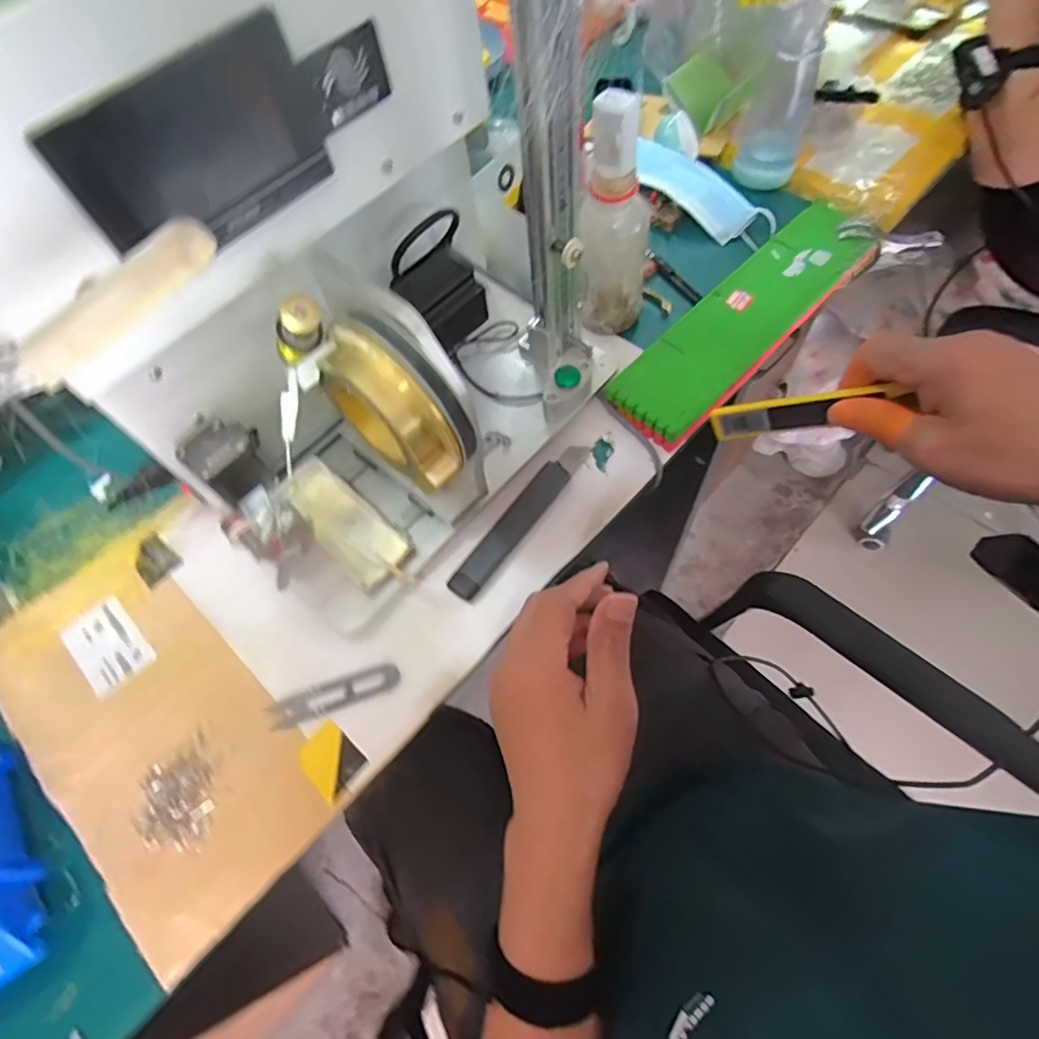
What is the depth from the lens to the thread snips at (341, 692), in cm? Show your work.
Edges: (271, 717), (401, 674)
Real span across the view ≈ 10.2 cm
Apparent span = √((401 − 271)² + (717 − 674)²) = 137 px
Focal length ≈ 570 px
Distance from the camera = focal length × real span / apparent span = 570 × 10.2 / 137 = 42.4 cm
